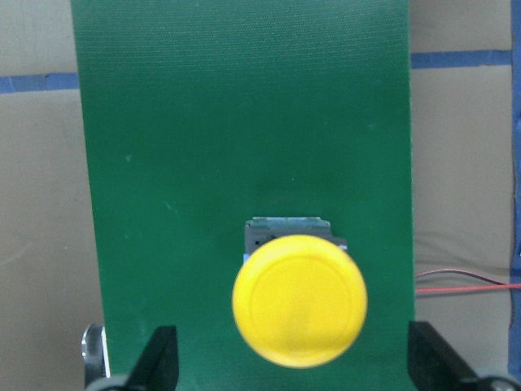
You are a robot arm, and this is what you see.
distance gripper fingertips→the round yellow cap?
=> 0.035 m
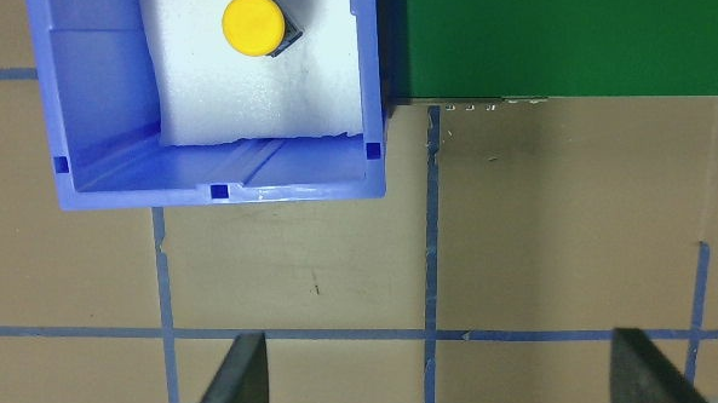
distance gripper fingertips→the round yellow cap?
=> 0.248 m
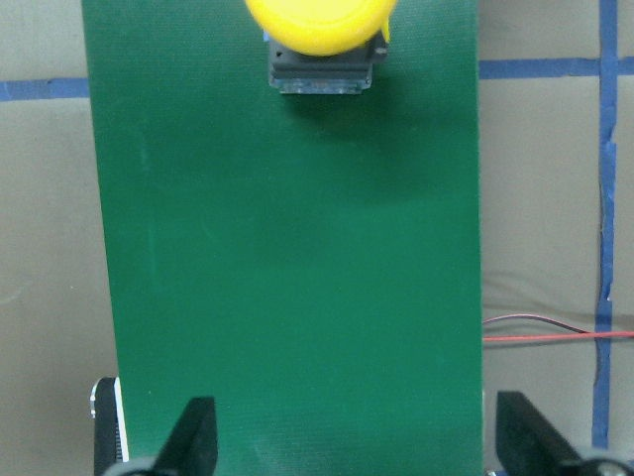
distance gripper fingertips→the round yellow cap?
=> 0.120 m
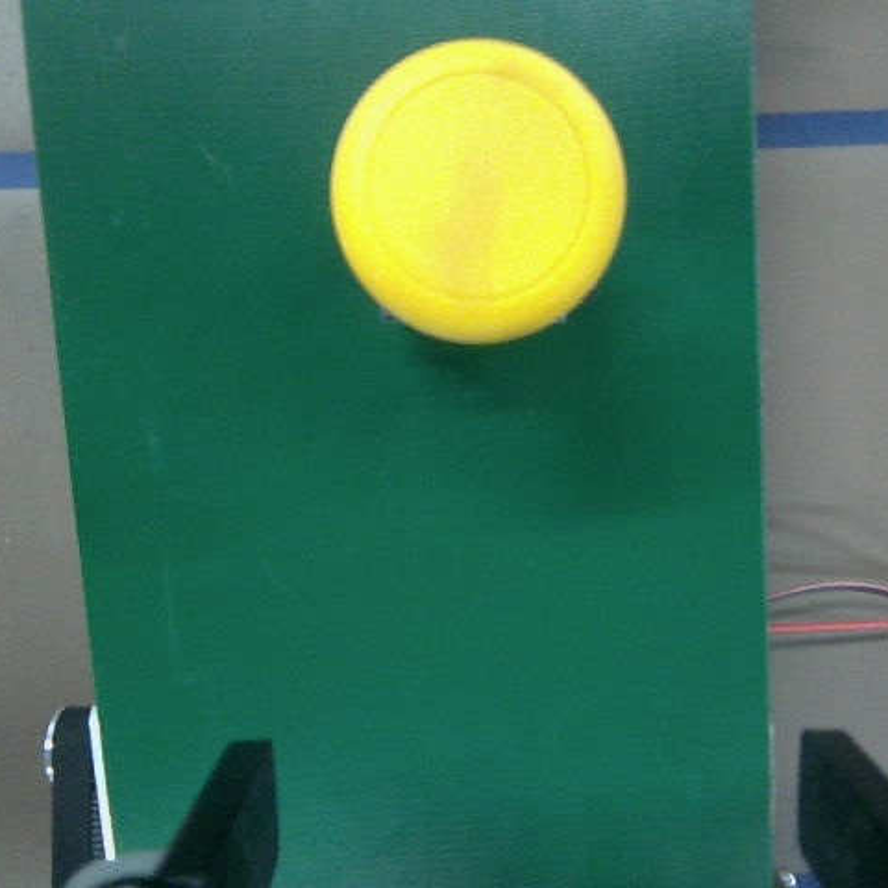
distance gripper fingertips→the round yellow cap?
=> 0.103 m
